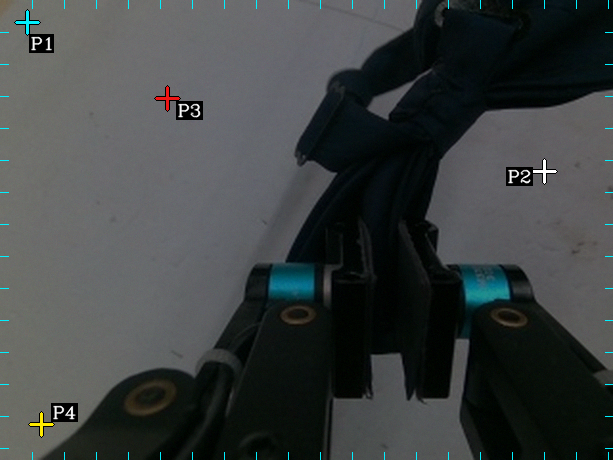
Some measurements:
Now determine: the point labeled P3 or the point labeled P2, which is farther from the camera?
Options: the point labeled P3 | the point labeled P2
the point labeled P3
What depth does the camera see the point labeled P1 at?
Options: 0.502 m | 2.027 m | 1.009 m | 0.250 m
0.250 m
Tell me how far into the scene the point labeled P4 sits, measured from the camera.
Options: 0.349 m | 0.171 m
0.171 m
